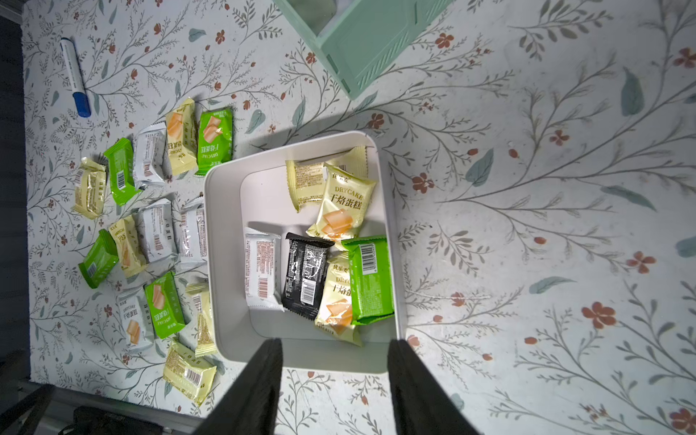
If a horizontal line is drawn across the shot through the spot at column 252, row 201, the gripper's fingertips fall below it.
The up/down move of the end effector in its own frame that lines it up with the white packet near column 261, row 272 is 9.1 cm down.
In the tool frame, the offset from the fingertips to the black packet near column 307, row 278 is 3.3 cm to the left, 8.3 cm down and 13.6 cm forward.
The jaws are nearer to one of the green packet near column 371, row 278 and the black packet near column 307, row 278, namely the green packet.
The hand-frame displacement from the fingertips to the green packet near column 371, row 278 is 2.9 cm to the right, 5.8 cm down and 10.8 cm forward.
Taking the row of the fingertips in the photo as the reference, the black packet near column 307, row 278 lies above it.
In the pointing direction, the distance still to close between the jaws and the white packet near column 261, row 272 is 15.6 cm.
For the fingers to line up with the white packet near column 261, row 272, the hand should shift 8.8 cm to the left.
